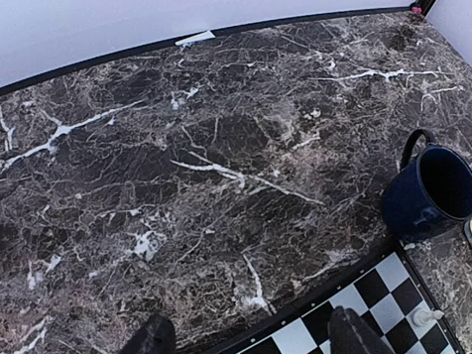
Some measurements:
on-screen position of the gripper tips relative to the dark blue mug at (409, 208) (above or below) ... below
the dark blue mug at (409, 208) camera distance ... 31.9 centimeters
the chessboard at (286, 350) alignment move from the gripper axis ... right: 3.2 centimeters; down: 17.9 centimeters
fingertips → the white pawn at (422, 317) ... 29.2 centimeters
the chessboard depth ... 25.9 centimeters
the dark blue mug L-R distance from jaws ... right: 16.4 centimeters
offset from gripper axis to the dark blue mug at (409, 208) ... right: 16.4 centimeters; down: 9.9 centimeters
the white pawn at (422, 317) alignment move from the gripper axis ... right: 17.9 centimeters; down: 19.0 centimeters
